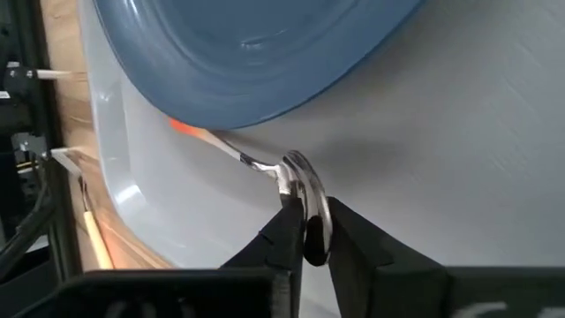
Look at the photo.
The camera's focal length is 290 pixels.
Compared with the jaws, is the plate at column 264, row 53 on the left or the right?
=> left
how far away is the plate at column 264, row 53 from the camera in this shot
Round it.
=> 14 cm
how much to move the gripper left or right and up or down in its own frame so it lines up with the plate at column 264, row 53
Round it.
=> 2 cm to the left / 5 cm up
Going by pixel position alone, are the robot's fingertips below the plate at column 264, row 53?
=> yes
